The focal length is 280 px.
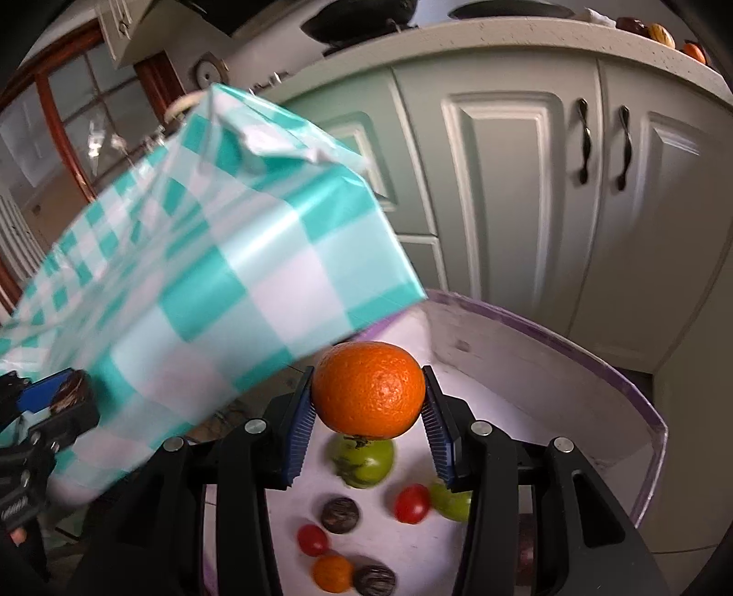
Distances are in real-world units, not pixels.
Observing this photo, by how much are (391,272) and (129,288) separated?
251mm

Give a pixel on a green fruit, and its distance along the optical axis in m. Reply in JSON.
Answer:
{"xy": [366, 463], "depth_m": 0.212}

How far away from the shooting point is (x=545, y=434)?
21.6 cm

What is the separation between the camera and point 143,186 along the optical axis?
47.0 cm

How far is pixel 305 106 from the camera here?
41.4 cm

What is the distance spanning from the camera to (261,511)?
0.050 meters

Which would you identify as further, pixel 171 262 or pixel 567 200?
pixel 567 200

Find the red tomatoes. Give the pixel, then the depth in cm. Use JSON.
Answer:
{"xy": [412, 503], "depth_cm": 19.9}

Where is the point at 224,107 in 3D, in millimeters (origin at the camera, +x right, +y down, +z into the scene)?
(-192, -262, 269)

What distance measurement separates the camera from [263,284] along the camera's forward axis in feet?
0.593

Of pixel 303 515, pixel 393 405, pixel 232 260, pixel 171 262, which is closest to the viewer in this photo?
pixel 393 405

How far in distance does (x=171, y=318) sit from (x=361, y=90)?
41.6 centimetres

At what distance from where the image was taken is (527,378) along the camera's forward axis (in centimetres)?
21.6

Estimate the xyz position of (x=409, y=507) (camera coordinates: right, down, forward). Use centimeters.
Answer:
(3.6, 17.6, 19.7)

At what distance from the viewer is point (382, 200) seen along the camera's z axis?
0.511m

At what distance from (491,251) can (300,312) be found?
0.391m

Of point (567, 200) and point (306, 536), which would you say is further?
point (567, 200)

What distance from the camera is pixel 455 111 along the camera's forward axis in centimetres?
31.8

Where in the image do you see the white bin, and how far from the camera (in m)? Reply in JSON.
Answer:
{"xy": [540, 367], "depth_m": 0.196}

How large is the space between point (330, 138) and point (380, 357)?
0.413 meters
